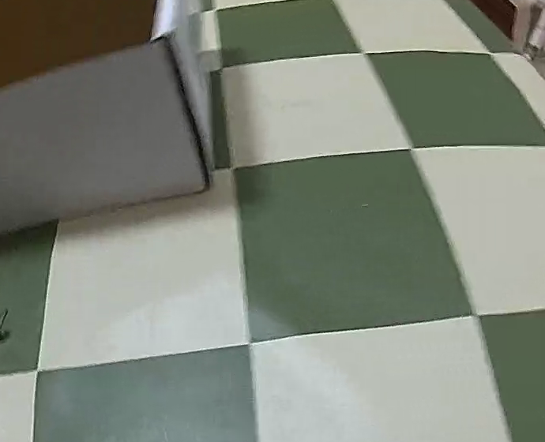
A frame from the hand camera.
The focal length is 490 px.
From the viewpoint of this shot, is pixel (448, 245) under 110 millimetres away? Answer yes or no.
no

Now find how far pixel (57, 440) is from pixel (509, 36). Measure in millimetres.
~1276 millimetres

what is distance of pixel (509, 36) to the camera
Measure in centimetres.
106.6 centimetres or so.

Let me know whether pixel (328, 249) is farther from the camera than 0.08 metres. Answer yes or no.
yes

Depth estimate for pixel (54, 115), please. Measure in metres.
Looks like 0.147 metres.

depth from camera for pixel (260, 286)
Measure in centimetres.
Depth: 15.6 centimetres.

